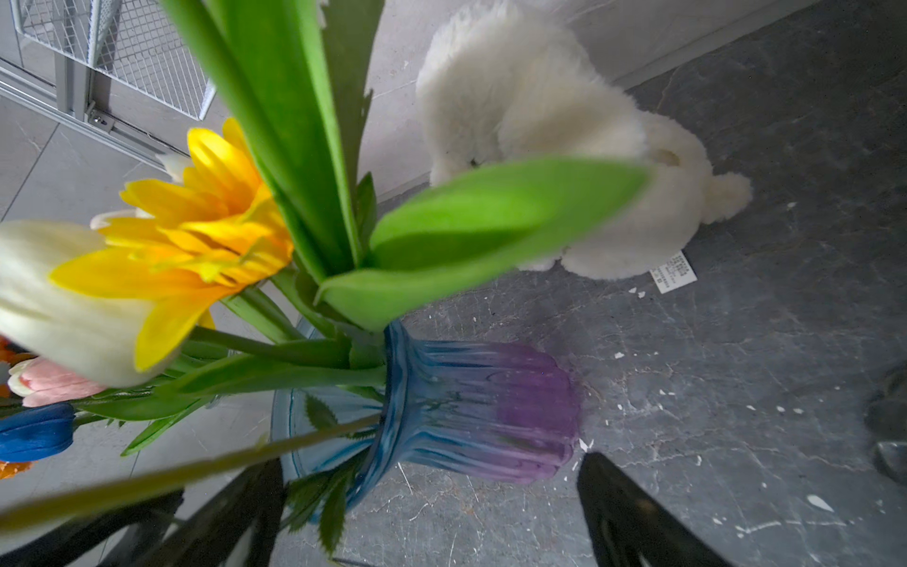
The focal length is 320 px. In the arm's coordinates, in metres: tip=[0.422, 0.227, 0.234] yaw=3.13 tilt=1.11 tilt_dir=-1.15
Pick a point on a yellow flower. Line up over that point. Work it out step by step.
Yellow flower: pixel (196, 236)
Where the gripper would land: (621, 465)
Offset right in the image ≈ -0.017 m
Offset up in the image ≈ 0.046 m
Image right, in the arm's axes = (cos(yaw), sin(yaw)) = (cos(3.13), sin(3.13)) = (-1.000, 0.012)
Image up, in the arm's axes = (-sin(yaw), cos(yaw)) = (-0.012, -1.000)
Move = offset right × image right + offset up × image up = -0.017 × (-1.000, 0.012) + 0.046 × (-0.012, -1.000) = (0.016, -0.046) m
New position = tip + move = (0.422, 0.227) + (0.016, -0.046) = (0.438, 0.181) m
Distance to move = √(0.016² + (-0.046)²) = 0.049 m
Lined up before moving (within 0.02 m)? 0.049 ≥ 0.02, so no
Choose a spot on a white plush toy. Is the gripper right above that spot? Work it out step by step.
White plush toy: pixel (564, 123)
Where the gripper would land: (621, 465)
Offset right in the image ≈ 0.052 m, ignoring height (the point only appears left of the landing spot because of the viewpoint)
Offset up in the image ≈ 0.128 m
Image right, in the arm's axes = (cos(yaw), sin(yaw)) = (cos(3.13), sin(3.13)) = (-1.000, 0.012)
Image up, in the arm's axes = (-sin(yaw), cos(yaw)) = (-0.012, -1.000)
Move = offset right × image right + offset up × image up = 0.052 × (-1.000, 0.012) + 0.128 × (-0.012, -1.000) = (-0.054, -0.127) m
New position = tip + move = (0.422, 0.227) + (-0.054, -0.127) = (0.368, 0.100) m
Distance to move = √((-0.054)² + (-0.127)²) = 0.138 m
Lined up (within 0.02 m)? 0.138 ≥ 0.02, so no
